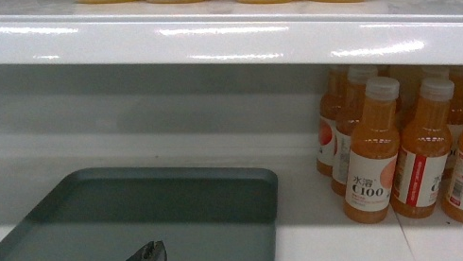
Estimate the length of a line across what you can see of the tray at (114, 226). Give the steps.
Real size ≈ 34.8 cm
Opposite edges: (16, 226), (274, 227)
Apparent size = √((274 - 16)² + (227 - 226)²) = 258 px
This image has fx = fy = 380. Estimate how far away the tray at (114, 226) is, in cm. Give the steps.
Depth = focal length × real size / apparent size = 380 × 34.8 / 258 = 51.3 cm
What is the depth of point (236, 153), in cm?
67.6
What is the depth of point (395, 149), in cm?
48.1
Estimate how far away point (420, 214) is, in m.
0.53
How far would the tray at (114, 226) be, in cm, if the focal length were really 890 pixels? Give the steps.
Depth = focal length × real size / apparent size = 890 × 34.8 / 258 = 120.0 cm
